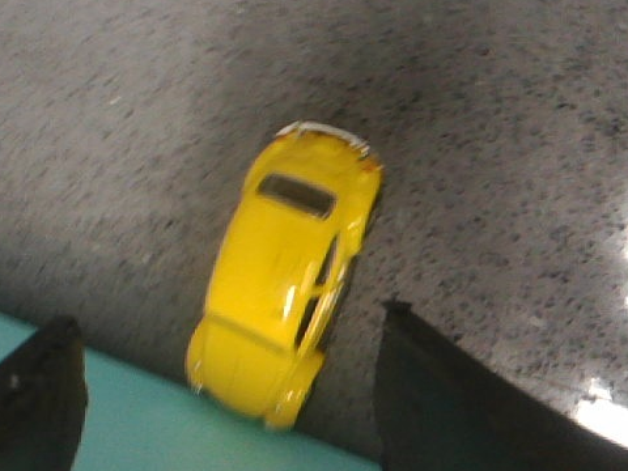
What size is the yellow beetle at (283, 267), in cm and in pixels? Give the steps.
Actual span ≈ 10.4 cm
Edge pixels: (236, 409), (330, 127)
Span in pixels = √((330 - 236)² + (409 - 127)²) = 297 px
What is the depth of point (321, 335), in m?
0.23
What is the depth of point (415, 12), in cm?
21.8
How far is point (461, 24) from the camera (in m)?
0.21
